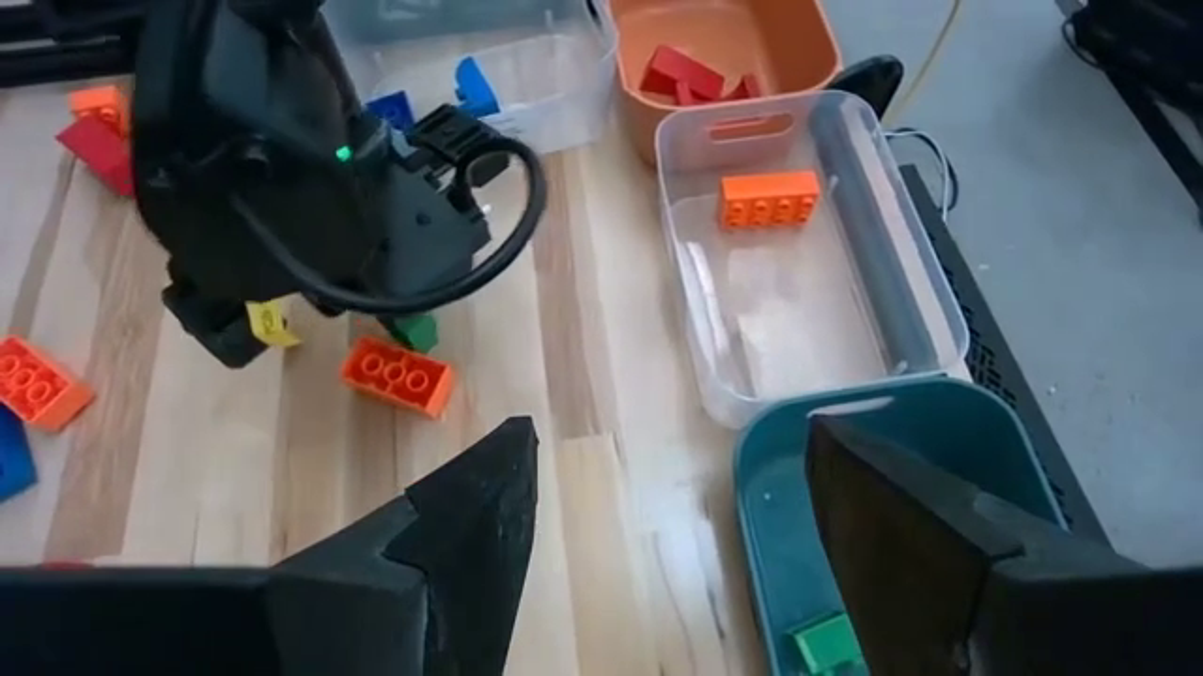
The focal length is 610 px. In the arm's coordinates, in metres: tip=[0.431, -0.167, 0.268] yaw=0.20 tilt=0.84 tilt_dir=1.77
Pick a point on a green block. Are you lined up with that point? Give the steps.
Green block: pixel (824, 639)
Going straight down, the gripper lands at: (629, 593)
Error right in the picture ≈ 0.097 m
Error up in the picture ≈ -0.026 m
Picture right, in the arm's axes = (cos(yaw), sin(yaw)) = (cos(0.20), sin(0.20)) = (0.980, 0.199)
Picture up, in the arm's axes = (-sin(yaw), cos(yaw)) = (-0.199, 0.980)
Move = error right · picture right + error up · picture up = 0.097 · (0.980, 0.199) + (-0.026) · (-0.199, 0.980) = (0.100, -0.006) m
Target = tip + move = (0.431, -0.167) + (0.100, -0.006) = (0.531, -0.173) m
Length of the move = √(0.100² + (-0.006)²) = 0.100 m
Lined up (within 0.02 m)? 0.100 ≥ 0.02, so no
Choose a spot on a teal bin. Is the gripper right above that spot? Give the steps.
Teal bin: pixel (937, 414)
Going straight down, the gripper lands at: (629, 593)
Error right in the picture ≈ 0.168 m
Error up in the picture ≈ 0.084 m
Picture right, in the arm's axes = (cos(yaw), sin(yaw)) = (cos(0.20), sin(0.20)) = (0.980, 0.199)
Picture up, in the arm's axes = (-sin(yaw), cos(yaw)) = (-0.199, 0.980)
Move = error right · picture right + error up · picture up = 0.168 · (0.980, 0.199) + 0.084 · (-0.199, 0.980) = (0.148, 0.116) m
Target = tip + move = (0.431, -0.167) + (0.148, 0.116) = (0.579, -0.051) m
Length of the move = √(0.148² + 0.116²) = 0.188 m
Lined up (within 0.02 m)? 0.188 ≥ 0.02, so no
